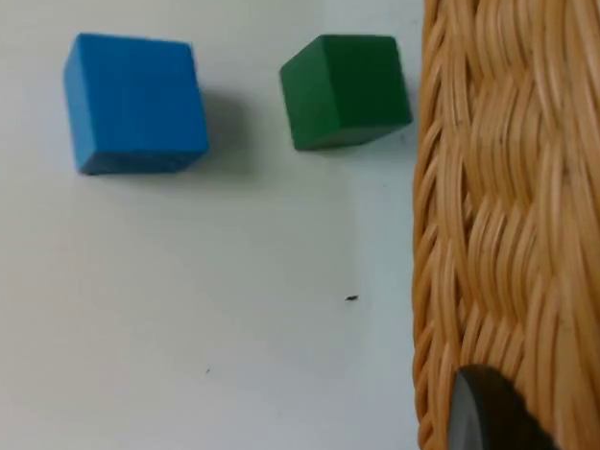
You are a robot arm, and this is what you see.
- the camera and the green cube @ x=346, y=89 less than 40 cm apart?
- Yes
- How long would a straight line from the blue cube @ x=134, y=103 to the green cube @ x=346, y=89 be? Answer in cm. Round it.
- It's about 11 cm.
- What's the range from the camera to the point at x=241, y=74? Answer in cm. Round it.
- Depth: 35 cm.
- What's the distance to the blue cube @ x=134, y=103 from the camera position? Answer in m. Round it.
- The depth is 0.26 m.
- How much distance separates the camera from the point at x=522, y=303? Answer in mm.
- About 91 mm.
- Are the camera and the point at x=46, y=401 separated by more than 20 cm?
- Yes
